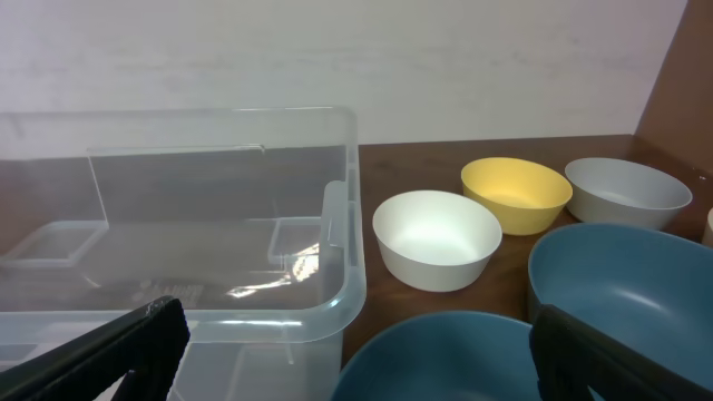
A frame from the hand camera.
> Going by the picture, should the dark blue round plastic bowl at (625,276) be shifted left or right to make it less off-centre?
Left.
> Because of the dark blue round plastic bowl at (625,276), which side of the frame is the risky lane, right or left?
Right.
